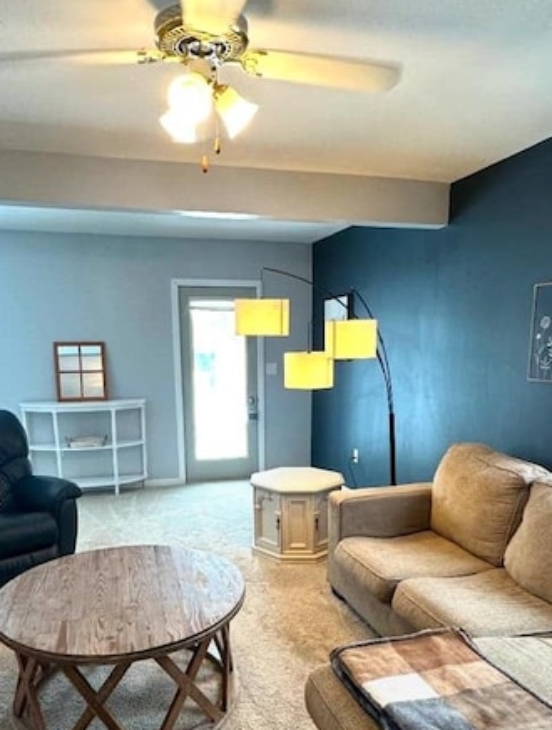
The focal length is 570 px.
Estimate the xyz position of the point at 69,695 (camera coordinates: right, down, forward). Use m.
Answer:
(-0.88, 1.41, 2.17)

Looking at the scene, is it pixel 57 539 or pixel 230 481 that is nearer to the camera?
pixel 57 539

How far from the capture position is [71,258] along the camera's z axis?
5.36 m

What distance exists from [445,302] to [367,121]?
1428 millimetres

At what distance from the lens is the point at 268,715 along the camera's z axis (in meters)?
2.06

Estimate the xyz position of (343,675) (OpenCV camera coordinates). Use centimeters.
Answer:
(20, 93, 155)

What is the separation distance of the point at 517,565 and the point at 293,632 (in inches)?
45.0

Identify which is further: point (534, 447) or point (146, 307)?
point (146, 307)

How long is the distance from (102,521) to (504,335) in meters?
3.31

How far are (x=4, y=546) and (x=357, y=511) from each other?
203cm

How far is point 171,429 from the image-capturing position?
567 centimetres

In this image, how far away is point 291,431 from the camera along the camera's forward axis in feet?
19.7

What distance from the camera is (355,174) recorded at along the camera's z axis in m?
3.69

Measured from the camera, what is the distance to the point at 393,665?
1.56m

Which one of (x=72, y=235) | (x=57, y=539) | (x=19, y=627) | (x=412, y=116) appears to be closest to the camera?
(x=19, y=627)

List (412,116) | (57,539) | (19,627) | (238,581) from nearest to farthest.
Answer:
(19,627)
(238,581)
(412,116)
(57,539)

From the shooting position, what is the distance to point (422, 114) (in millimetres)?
2728

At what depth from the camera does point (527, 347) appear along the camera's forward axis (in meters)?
3.14

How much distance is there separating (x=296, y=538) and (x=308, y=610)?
743 millimetres

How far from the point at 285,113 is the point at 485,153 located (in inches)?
49.6

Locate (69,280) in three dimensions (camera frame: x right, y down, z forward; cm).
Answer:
(-190, -71, 536)

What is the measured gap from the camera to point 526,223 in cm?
323
